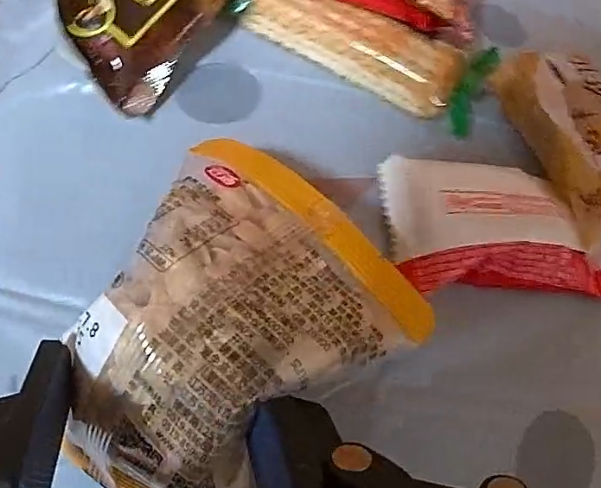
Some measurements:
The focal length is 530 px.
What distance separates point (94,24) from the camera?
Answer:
About 16.8cm from the camera.
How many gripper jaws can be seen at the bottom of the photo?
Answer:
Two gripper jaws can be seen.
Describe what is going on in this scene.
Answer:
A gripper with two dark jaws is at a clear bag with a yellow-orange top edge and lots of printed text. Several other wrapped packets, including a dark brown one and a white-and-red one, lie around it. They all rest on a pale blue-grey surface with darker round spots.
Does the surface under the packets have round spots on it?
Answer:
Yes, it has darker grey round spots.
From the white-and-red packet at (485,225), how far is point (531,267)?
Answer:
About 2.3cm apart.
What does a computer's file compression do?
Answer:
It makes files take up less storage space by encoding their data more efficiently.
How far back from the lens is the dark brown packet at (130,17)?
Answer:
Somewhere near 17.1cm.
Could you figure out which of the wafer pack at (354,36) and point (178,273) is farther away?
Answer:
It would be the wafer pack at (354,36).
